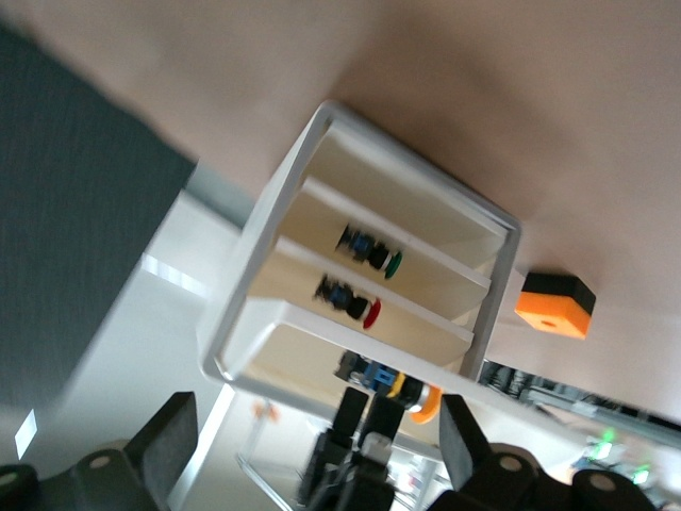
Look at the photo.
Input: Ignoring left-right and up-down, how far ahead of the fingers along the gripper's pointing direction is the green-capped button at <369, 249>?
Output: about 13.1in
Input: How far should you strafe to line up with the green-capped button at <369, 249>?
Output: 1.6in right
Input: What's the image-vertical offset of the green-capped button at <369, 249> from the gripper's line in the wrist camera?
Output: 1.8in up
